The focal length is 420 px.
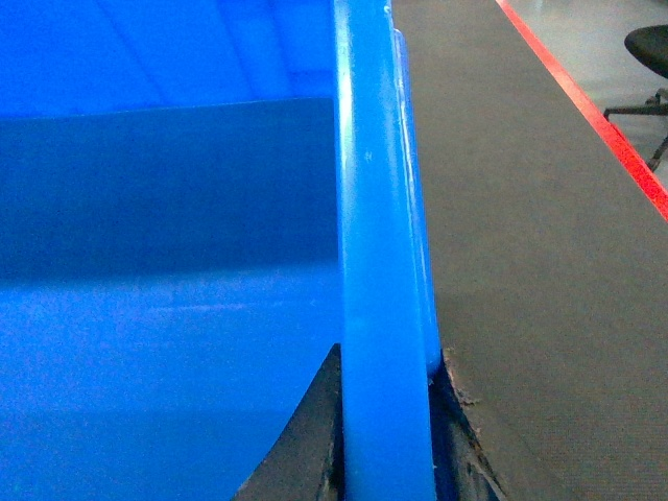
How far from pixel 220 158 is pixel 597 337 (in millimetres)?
362

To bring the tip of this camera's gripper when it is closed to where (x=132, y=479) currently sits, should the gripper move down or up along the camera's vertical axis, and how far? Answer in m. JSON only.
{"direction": "down", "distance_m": 0.092}

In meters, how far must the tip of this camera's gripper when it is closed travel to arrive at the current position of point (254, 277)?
0.163

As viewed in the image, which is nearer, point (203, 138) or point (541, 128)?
point (203, 138)

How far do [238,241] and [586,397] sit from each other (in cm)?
30.5

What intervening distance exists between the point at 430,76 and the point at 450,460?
86.9 cm

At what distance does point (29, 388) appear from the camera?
0.786ft

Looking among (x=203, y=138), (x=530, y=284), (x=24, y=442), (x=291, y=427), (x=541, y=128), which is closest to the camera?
(x=291, y=427)

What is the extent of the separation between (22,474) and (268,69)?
0.877ft

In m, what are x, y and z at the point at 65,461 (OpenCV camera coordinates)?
(-0.149, 0.110, 0.222)

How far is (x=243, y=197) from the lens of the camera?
274 mm

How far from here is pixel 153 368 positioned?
236 mm

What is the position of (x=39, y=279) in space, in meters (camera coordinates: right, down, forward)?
(-0.196, 0.014, 0.268)

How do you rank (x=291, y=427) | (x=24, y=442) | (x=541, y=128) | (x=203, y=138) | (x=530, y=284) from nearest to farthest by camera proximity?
(x=291, y=427) → (x=24, y=442) → (x=203, y=138) → (x=530, y=284) → (x=541, y=128)

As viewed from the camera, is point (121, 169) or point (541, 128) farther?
point (541, 128)

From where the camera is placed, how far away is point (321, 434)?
7.1 cm

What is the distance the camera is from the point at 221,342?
0.238m

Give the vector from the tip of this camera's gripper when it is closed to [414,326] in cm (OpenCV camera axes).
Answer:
(0.4, -1.1, -2.7)

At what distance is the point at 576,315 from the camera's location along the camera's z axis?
40.1 centimetres

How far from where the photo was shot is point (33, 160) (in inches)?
11.83

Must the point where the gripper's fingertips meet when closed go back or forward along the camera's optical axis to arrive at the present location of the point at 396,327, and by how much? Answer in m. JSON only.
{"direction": "back", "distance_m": 0.027}

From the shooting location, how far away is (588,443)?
0.315 metres

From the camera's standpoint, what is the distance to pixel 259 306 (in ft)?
0.799

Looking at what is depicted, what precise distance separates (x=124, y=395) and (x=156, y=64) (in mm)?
200

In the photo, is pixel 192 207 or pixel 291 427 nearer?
pixel 291 427

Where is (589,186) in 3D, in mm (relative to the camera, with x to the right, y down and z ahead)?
(327, -95, 548)

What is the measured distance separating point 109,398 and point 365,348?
0.219 m
